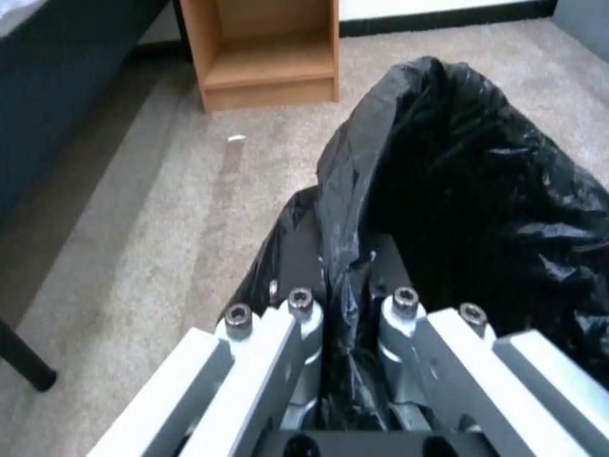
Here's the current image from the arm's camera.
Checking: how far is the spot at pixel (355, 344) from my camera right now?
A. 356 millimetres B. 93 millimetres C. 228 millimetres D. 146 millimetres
B. 93 millimetres
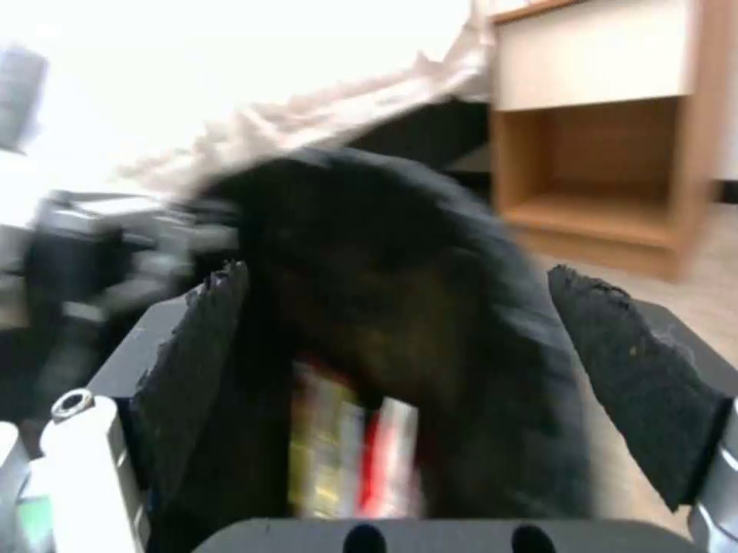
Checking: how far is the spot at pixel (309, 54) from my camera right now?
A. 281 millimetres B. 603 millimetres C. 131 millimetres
B. 603 millimetres
